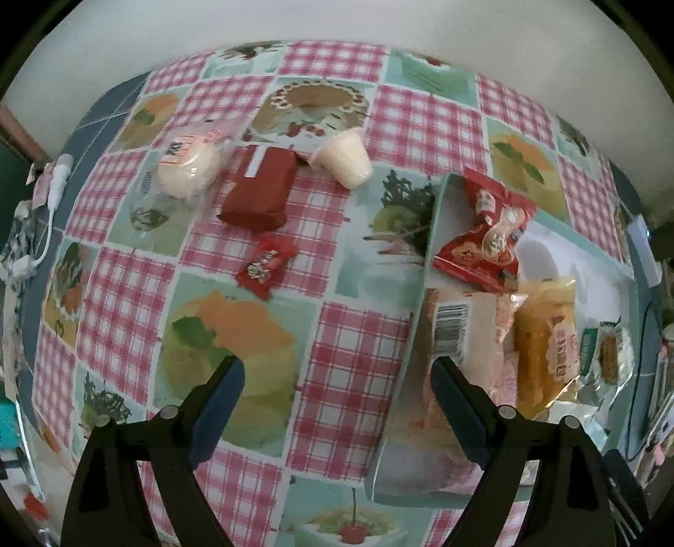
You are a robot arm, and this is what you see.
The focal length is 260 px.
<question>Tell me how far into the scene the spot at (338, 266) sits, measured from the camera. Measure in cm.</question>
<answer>18.0</answer>
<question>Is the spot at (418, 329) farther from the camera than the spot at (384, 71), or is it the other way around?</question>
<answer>spot at (384, 71)</answer>
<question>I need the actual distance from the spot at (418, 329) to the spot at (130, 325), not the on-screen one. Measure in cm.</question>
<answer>22.5</answer>
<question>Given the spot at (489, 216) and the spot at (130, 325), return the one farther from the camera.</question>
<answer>spot at (130, 325)</answer>
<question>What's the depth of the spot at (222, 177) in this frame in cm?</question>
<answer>19.9</answer>
